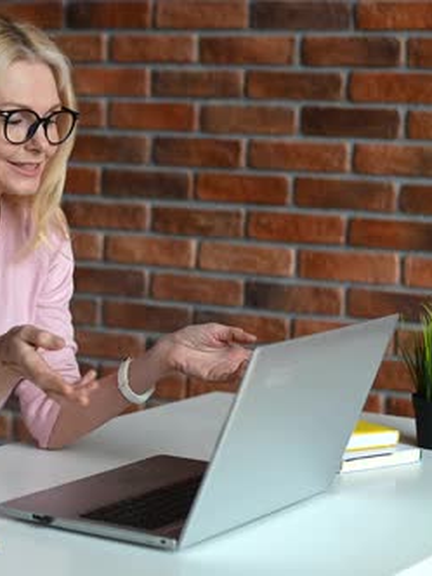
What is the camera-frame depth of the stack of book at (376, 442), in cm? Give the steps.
Edges: (342, 458), (421, 450)
True size across the view ≈ 10.9 cm
Size in the image = √((421 - 342)² + (458 - 450)²) = 79 px
Focal length ≈ 1410 px
Depth = focal length × true size / size in the image = 1410 × 10.9 / 79 = 194.5 cm
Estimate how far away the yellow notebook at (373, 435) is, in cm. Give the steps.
Edges: (349, 438), (399, 438)
True size across the view ≈ 7.0 cm
Size in the image = 399 - 349 = 50 px
Depth = focal length × true size / size in the image = 1410 × 7.0 / 50 = 197.4 cm
